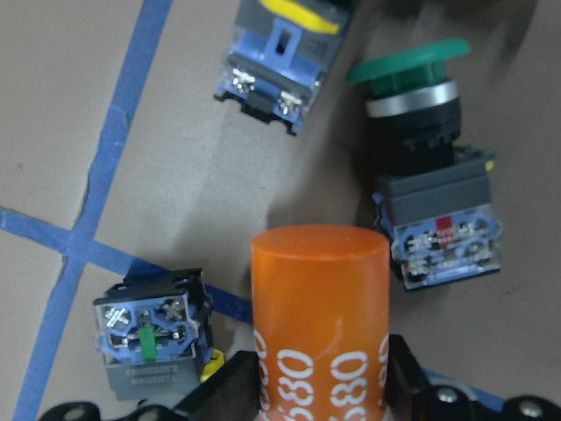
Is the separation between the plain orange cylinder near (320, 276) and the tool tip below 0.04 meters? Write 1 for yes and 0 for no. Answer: 0
